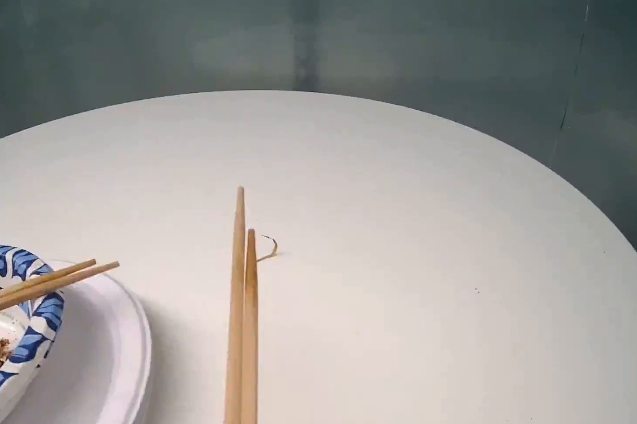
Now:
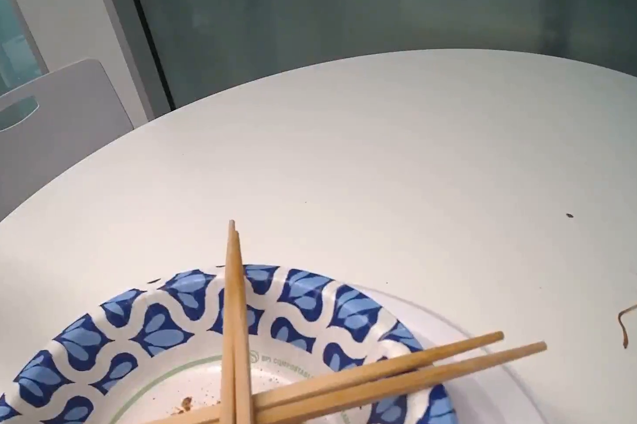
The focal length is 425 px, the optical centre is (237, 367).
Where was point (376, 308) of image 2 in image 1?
[33, 259]
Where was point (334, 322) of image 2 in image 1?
[13, 273]
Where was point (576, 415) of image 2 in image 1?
[198, 325]
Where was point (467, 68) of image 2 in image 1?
[214, 105]
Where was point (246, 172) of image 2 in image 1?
[17, 194]
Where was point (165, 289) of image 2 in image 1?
out of view
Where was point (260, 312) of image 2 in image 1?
out of view
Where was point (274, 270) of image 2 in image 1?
out of view
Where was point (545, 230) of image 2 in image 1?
[218, 218]
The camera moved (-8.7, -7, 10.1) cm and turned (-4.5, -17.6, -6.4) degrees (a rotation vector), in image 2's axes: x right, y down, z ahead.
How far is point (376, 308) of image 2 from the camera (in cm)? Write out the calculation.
Match in image 1: (33, 259)
Lens distortion: too large to triangulate
Depth by eye ≈ 16.2 cm
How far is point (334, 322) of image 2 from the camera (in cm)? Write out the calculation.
Match in image 1: (13, 273)
Lens distortion: too large to triangulate
Depth by eye ≈ 17.4 cm
